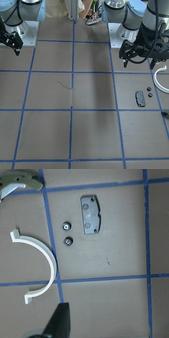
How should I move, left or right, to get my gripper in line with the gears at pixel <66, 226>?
left
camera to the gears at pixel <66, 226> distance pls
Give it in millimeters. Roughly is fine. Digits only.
480
